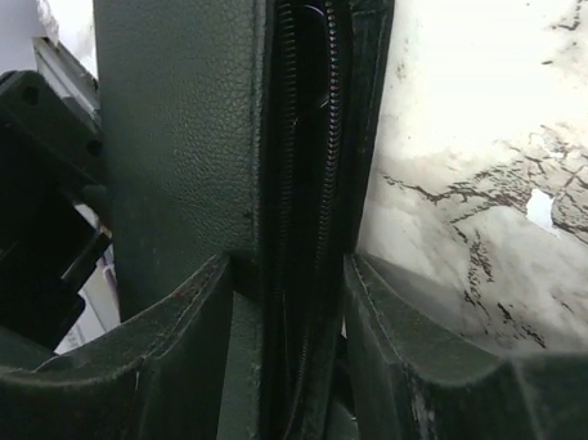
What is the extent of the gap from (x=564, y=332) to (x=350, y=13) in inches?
3.32

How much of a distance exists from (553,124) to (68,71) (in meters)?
0.503

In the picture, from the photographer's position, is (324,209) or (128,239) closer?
(324,209)

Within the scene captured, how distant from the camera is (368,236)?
144 millimetres

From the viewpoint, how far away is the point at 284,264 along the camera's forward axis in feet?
0.480

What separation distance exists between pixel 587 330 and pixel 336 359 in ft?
0.288

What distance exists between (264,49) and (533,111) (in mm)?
59

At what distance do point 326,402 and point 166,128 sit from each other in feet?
0.343

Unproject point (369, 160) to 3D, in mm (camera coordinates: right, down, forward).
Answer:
(20, -16, 132)

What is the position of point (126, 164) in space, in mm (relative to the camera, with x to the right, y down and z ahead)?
(-60, -20, 181)

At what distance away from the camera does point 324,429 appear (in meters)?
0.184

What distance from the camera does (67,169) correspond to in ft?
0.703

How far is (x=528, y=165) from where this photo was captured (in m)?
0.096

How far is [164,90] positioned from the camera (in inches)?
5.86

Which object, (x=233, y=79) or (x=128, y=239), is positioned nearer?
(x=233, y=79)

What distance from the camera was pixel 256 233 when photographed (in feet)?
0.447

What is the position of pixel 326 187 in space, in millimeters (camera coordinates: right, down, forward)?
(8, -9, 132)

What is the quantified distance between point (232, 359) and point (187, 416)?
8.1cm

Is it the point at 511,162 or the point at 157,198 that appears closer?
the point at 511,162

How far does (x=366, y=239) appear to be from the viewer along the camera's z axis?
14.6 cm

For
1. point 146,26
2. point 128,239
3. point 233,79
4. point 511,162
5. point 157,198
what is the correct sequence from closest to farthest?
point 511,162 < point 233,79 < point 146,26 < point 157,198 < point 128,239

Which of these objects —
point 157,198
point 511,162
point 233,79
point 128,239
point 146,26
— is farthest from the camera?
point 128,239

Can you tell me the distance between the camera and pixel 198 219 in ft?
0.511
